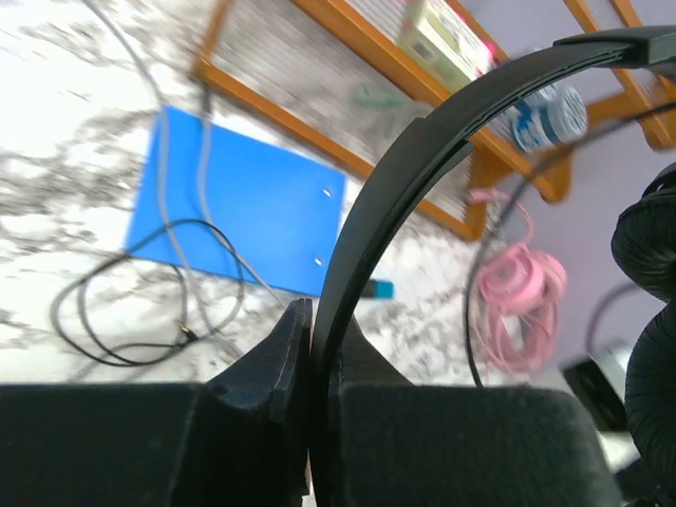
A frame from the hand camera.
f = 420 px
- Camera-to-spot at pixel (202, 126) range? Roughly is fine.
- 0.44 m
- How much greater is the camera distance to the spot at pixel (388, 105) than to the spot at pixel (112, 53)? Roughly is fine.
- 0.20 m
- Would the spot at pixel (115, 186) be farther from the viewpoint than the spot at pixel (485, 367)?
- no
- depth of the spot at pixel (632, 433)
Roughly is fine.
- 0.14 m
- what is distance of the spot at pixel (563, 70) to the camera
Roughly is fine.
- 0.08 m
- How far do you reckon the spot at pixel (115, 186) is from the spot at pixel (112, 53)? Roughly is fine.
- 0.13 m
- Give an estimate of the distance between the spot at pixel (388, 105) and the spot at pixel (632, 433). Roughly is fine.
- 0.54 m
